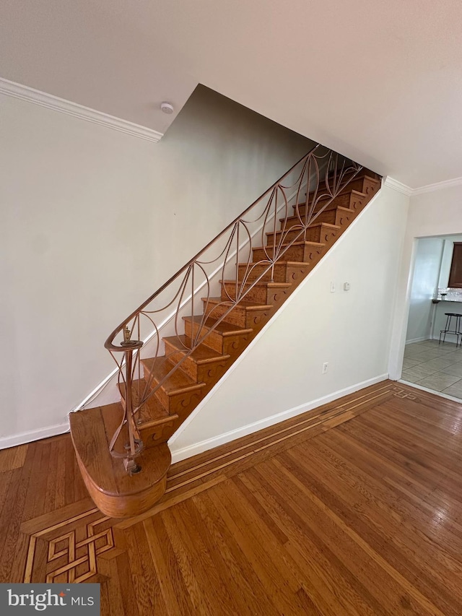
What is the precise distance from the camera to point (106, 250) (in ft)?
7.27

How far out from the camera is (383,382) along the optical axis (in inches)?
139

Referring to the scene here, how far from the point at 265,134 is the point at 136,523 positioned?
13.1 ft

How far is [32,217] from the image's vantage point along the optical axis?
6.25 feet

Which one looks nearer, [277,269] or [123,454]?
[123,454]

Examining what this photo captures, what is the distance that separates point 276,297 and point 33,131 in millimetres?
2316

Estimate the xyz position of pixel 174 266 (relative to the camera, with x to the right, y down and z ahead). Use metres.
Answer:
(-0.61, -0.45, 2.61)

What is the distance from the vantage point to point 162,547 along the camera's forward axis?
4.27 feet

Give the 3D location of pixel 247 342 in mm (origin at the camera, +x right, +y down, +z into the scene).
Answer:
(147, 300, 2104)

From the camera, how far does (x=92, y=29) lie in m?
1.25

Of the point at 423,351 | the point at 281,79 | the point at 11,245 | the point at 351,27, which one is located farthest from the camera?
the point at 423,351

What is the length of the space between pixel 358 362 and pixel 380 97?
2709 mm

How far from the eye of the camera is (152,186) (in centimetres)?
237

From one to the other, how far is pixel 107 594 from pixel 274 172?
13.0ft

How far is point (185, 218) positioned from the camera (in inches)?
103

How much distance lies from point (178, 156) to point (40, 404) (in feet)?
8.72

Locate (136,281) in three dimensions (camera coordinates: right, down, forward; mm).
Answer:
(-936, -265, 2410)

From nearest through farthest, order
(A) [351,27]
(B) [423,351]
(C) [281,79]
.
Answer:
(A) [351,27] → (C) [281,79] → (B) [423,351]

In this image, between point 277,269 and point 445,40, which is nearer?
point 445,40

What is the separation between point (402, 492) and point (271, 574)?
3.68 ft

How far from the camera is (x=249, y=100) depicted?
5.63ft

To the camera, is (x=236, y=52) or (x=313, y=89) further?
(x=313, y=89)

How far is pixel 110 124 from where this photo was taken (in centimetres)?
207
